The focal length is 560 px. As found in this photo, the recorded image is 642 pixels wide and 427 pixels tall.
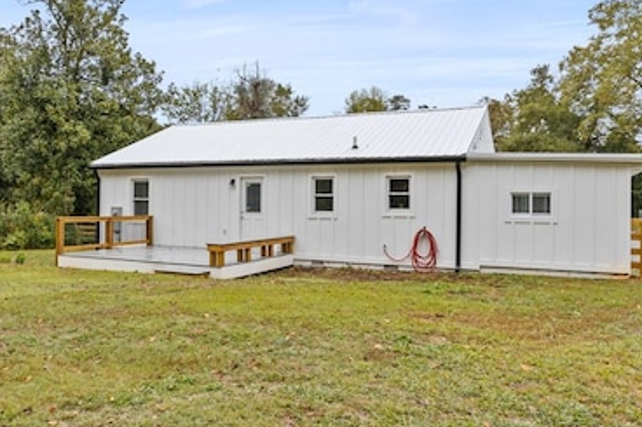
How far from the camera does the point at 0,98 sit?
62.5ft

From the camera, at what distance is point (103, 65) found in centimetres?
2030

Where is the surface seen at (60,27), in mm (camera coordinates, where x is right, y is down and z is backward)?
(-9731, -6949, -20025)

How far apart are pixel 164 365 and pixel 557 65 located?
29.3 meters

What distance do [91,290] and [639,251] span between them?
371 inches

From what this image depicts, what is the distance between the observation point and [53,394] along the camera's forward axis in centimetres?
393

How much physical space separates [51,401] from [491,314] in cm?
520

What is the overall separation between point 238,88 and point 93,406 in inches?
1189

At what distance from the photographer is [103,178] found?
1457 cm

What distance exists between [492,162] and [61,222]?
9050mm

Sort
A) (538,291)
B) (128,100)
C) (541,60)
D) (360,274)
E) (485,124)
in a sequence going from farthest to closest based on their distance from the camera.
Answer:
1. (541,60)
2. (128,100)
3. (485,124)
4. (360,274)
5. (538,291)

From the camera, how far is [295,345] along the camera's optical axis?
5368 millimetres

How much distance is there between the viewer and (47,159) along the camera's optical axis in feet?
61.9

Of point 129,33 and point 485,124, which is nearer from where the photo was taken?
point 485,124

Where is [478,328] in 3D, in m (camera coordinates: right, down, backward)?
(1.72, 1.26, -6.32)

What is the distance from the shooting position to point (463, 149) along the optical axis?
36.6ft

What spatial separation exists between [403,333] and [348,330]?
1.91 ft

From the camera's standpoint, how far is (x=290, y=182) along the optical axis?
1255cm

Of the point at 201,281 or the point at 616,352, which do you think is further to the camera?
the point at 201,281

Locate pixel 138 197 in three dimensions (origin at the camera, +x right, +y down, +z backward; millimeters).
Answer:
(-4765, -410, -14272)

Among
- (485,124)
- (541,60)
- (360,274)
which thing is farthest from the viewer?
(541,60)

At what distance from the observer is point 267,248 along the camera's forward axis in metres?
12.1

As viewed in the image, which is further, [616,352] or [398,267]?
[398,267]
